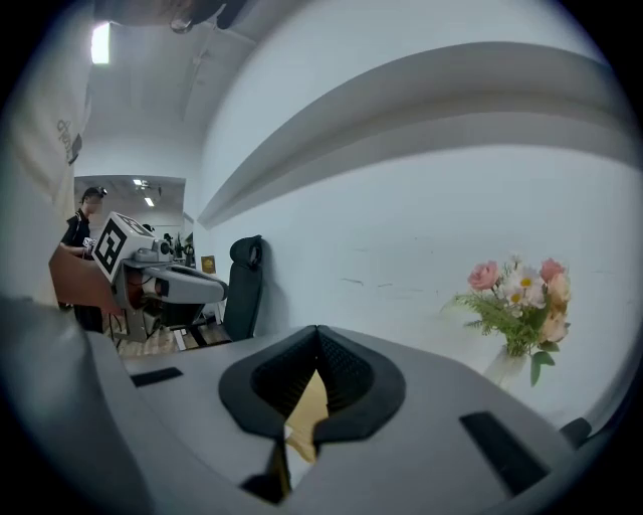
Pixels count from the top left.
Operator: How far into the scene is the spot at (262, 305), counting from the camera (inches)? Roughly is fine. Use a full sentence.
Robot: In this image, the depth of the spot at (262, 305) is roughly 35 in.
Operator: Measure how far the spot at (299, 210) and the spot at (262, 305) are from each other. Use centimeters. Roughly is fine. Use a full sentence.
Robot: The actual distance between the spot at (299, 210) and the spot at (262, 305) is close to 65 cm.
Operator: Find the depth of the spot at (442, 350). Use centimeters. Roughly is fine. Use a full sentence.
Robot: The spot at (442, 350) lies at roughly 30 cm from the camera.
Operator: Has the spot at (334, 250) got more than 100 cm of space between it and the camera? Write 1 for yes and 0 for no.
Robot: 0
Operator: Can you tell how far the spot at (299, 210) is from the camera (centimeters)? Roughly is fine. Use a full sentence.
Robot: Along the camera's viewing axis, the spot at (299, 210) is 61 cm out.
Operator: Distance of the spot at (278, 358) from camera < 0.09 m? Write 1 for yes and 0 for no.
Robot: 1
